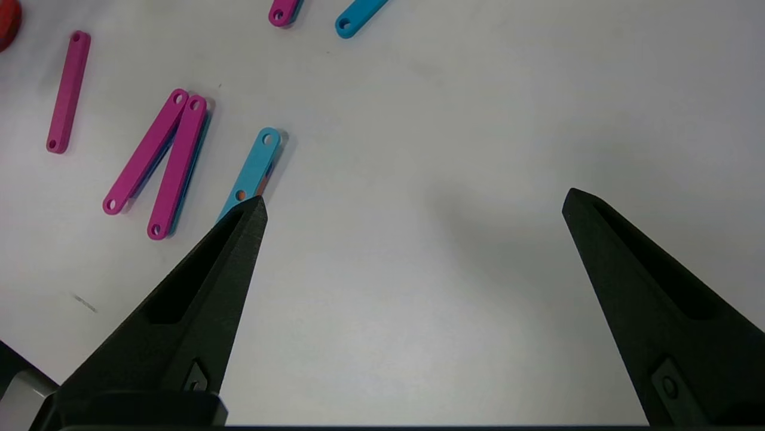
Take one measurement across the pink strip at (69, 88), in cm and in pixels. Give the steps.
True size ≈ 12.7 cm
Opposite edges: (55, 153), (82, 32)
Apparent size = sqrt((82 - 55)^2 + (153 - 32)^2) = 124 px
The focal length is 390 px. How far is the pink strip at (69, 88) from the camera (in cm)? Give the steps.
Distance from the camera = focal length * true size / apparent size = 390 * 12.7 / 124 = 39.9 cm
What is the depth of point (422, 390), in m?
0.262
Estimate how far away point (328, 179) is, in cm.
30.5
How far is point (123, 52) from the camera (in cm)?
38.3
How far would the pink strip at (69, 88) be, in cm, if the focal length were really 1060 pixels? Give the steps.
Distance from the camera = focal length * true size / apparent size = 1060 * 12.7 / 124 = 108.6 cm
